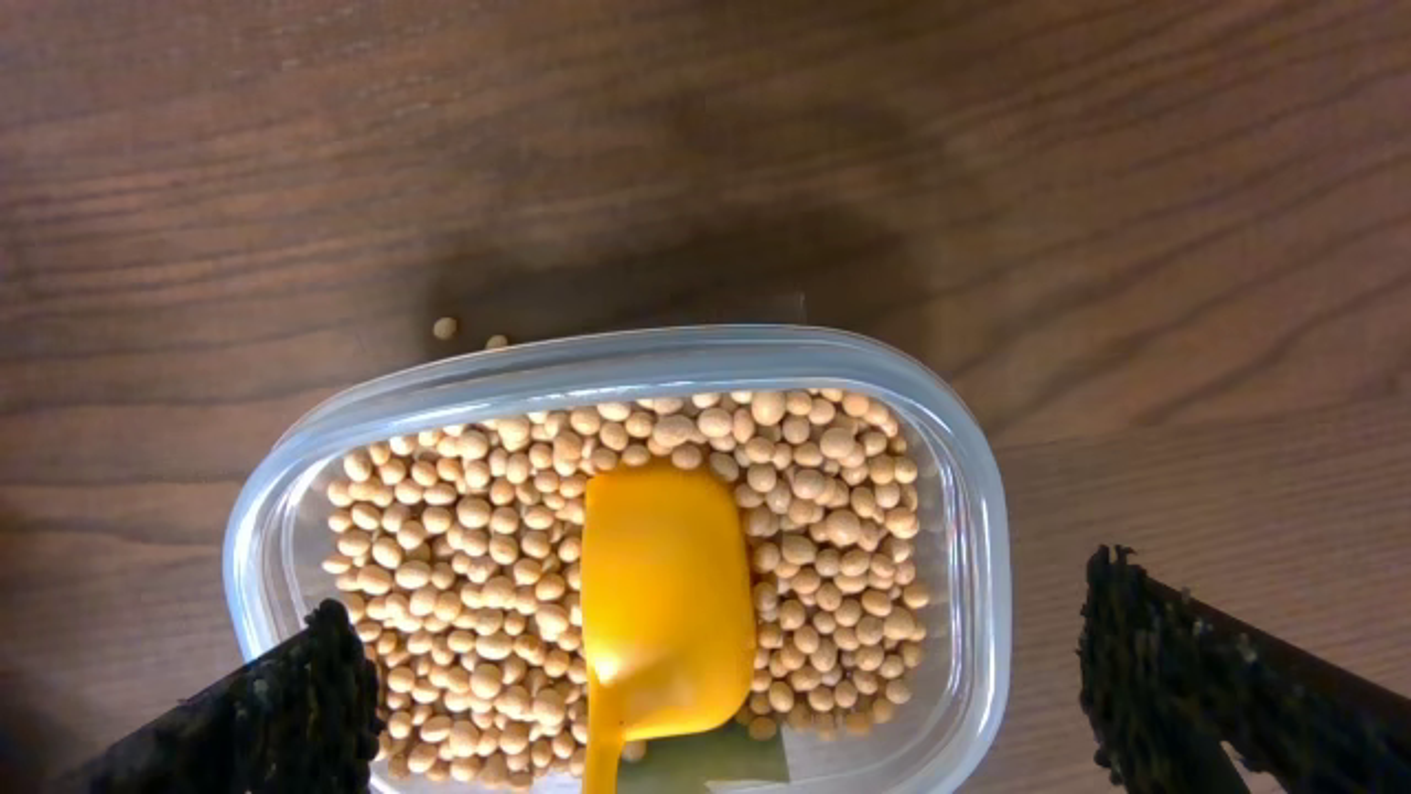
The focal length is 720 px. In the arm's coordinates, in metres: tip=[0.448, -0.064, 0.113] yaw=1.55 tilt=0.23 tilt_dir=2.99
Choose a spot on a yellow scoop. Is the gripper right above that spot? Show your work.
Yellow scoop: pixel (669, 609)
Spot straight below the gripper: (691, 492)
Gap right in the picture ≈ -0.004 m
Gap up in the picture ≈ -0.024 m
Picture right, in the arm's axes = (cos(yaw), sin(yaw)) = (cos(1.55), sin(1.55)) = (0.021, 1.000)
Picture up, in the arm's axes = (-sin(yaw), cos(yaw)) = (-1.000, 0.021)
Move = gap right × picture right + gap up × picture up = -0.004 × (0.021, 1.000) + (-0.024) × (-1.000, 0.021) = (0.024, -0.005) m
Goal = tip + move = (0.448, -0.064) + (0.024, -0.005) = (0.472, -0.069) m
Length of the move = √(0.024² + (-0.005)²) = 0.025 m
Lined up (within 0.02 m)? 0.025 ≥ 0.02, so no
